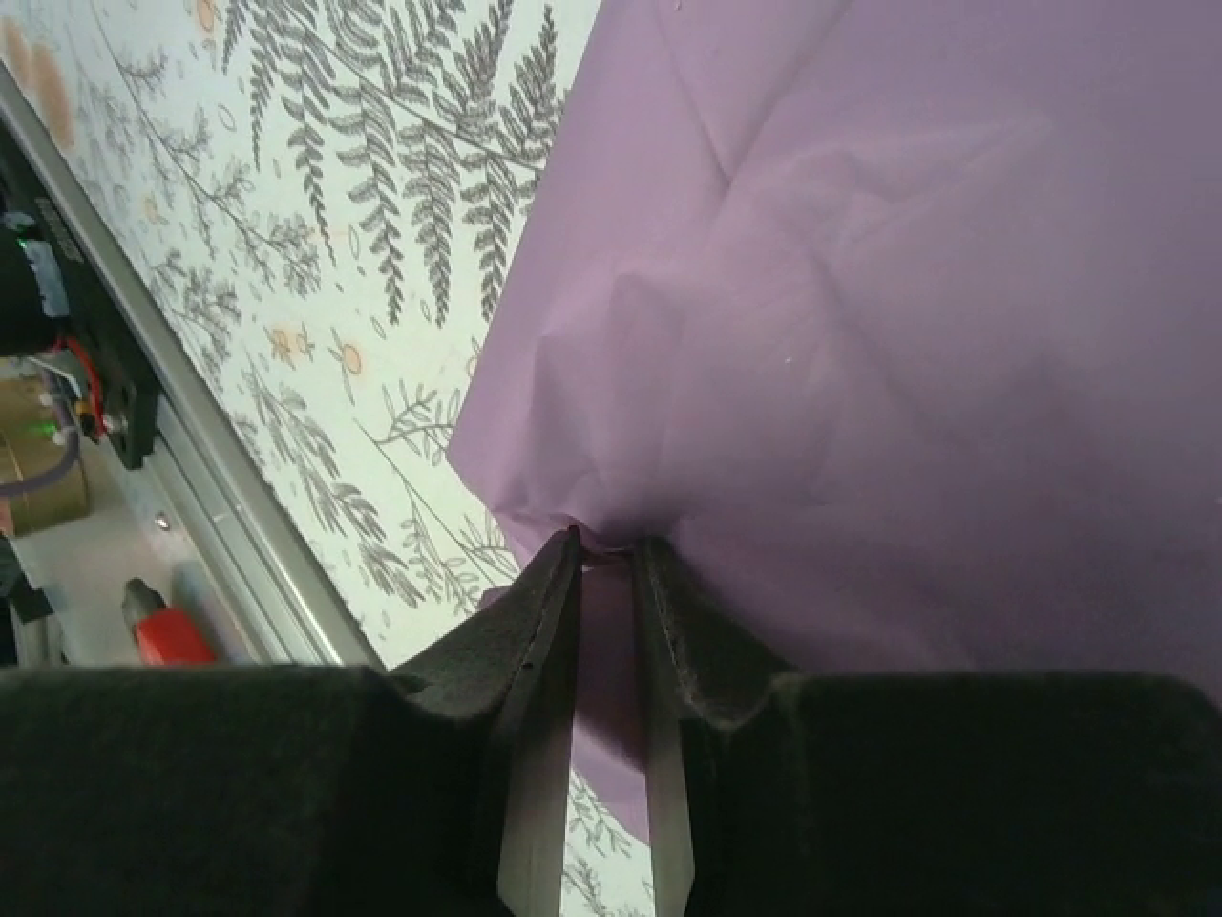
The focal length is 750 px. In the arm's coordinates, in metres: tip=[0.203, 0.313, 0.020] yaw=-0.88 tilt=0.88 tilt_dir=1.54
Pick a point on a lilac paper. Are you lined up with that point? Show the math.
Lilac paper: pixel (860, 323)
Going straight down, the gripper lands at: (606, 552)
Gap right in the image ≈ 0.044 m
Gap up in the image ≈ 0.050 m
Image right, in the arm's axes = (cos(yaw), sin(yaw)) = (cos(-0.88), sin(-0.88)) = (0.637, -0.771)
Image up, in the arm's axes = (-sin(yaw), cos(yaw)) = (0.771, 0.637)
Move = gap right × image right + gap up × image up = 0.044 × (0.637, -0.771) + 0.050 × (0.771, 0.637) = (0.067, -0.002) m
New position = tip + move = (0.203, 0.313) + (0.067, -0.002) = (0.270, 0.311) m
Distance to move = √(0.067² + (-0.002)²) = 0.067 m
Lined up (within 0.02 m)? 0.067 ≥ 0.02, so no
